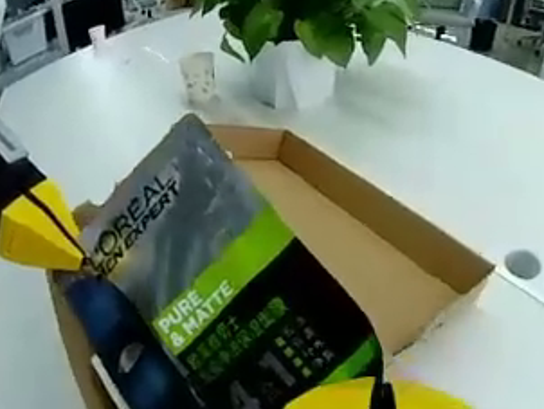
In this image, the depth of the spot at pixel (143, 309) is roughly 0.158 m.
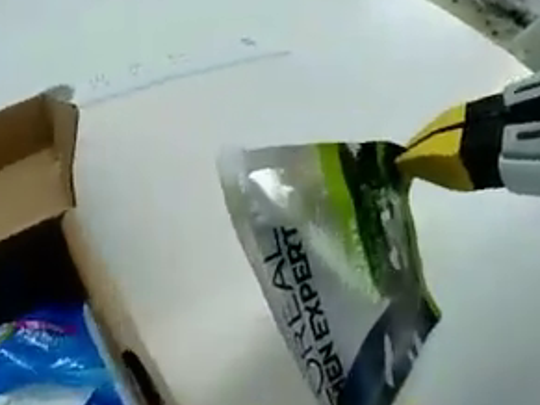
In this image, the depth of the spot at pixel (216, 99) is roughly 0.335 m.
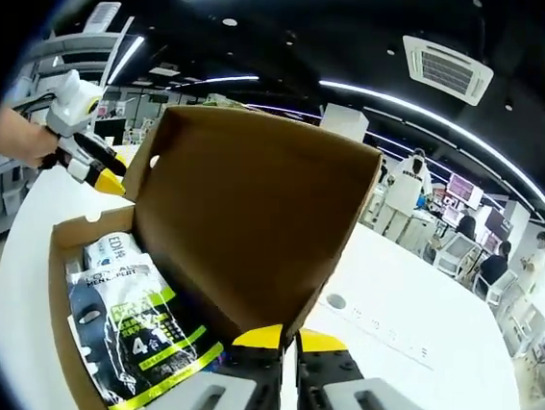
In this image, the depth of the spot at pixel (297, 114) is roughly 5.968 m.
